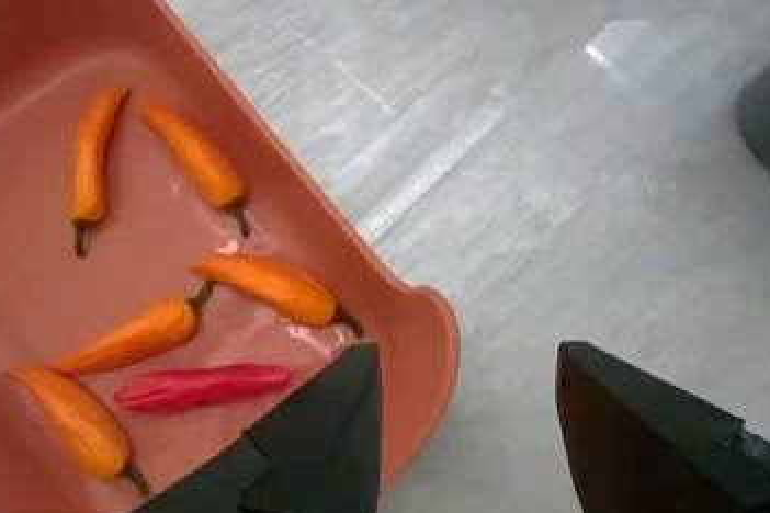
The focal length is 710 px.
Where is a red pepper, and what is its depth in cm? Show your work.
Position in the image: (172, 389)
Opposite edges: (115, 396), (289, 381)
Apparent span = √((289 − 115)² + (396 − 381)²) = 175 px
Actual span ≈ 6.1 cm
Depth = focal length × actual span ÷ apparent span = 710 × 6.1 ÷ 175 = 24.7 cm
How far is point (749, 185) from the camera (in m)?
0.286
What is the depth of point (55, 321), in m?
0.257
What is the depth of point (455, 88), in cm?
28.5
